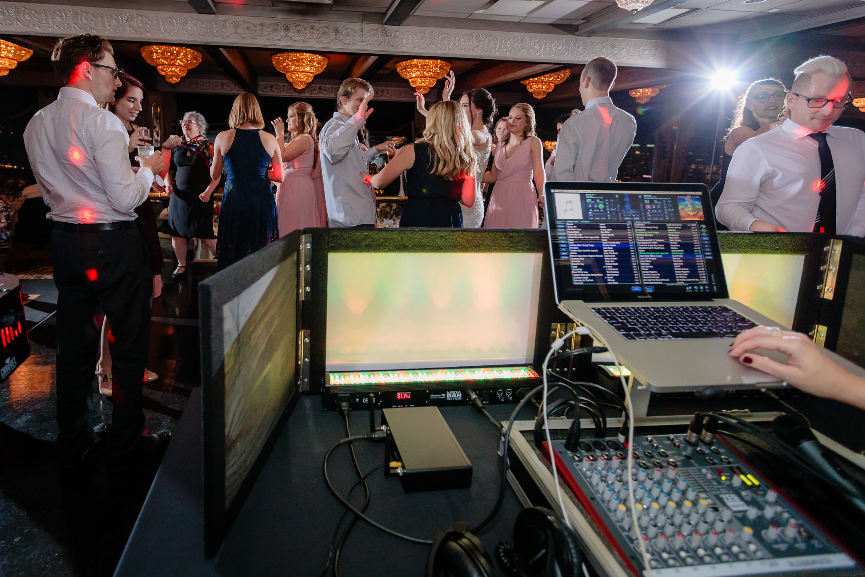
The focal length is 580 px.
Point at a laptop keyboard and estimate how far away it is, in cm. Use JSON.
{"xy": [673, 321], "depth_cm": 84.2}
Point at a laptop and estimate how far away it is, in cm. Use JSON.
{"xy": [651, 282], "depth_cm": 90.8}
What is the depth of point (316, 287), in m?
0.86
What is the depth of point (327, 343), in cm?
89.4
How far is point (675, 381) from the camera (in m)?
0.68
